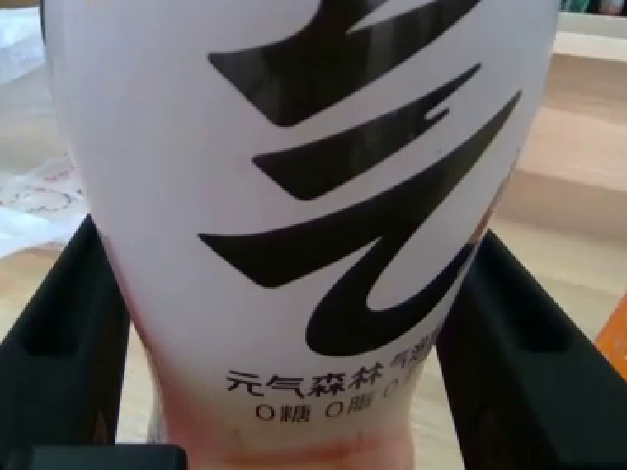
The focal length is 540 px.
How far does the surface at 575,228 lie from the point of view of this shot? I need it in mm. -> 555 mm.
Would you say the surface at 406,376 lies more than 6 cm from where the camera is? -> Yes.
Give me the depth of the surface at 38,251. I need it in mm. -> 431 mm.
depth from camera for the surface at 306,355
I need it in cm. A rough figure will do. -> 8 cm.
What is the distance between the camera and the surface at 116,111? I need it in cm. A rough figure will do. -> 6 cm.
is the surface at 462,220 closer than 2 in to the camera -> No.
